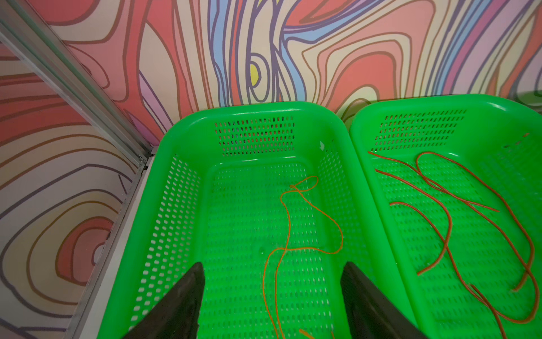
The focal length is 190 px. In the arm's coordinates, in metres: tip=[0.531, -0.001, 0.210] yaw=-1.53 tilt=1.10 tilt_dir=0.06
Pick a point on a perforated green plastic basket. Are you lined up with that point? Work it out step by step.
Perforated green plastic basket: at (484, 131)
Where the gripper would land, going straight down: (276, 300)
Gap right in the image: about 0.337 m
Gap up in the image: about 0.202 m
Image right, in the arm's axes = (cos(yaw), sin(yaw)) = (cos(-1.53), sin(-1.53)) = (0.041, -0.999)
Image up, in the arm's axes = (-sin(yaw), cos(yaw)) = (0.999, 0.041)
Move = gap right * image right + gap up * image up = 0.337 * (0.041, -0.999) + 0.202 * (0.999, 0.041) = (0.216, -0.328) m
Goal = tip + move = (0.531, -0.001) + (0.216, -0.328) = (0.747, -0.329) m
Distance to move = sqrt(0.216^2 + (-0.328)^2) = 0.393 m
Lined up (within 0.02 m)? 0.393 >= 0.02, so no
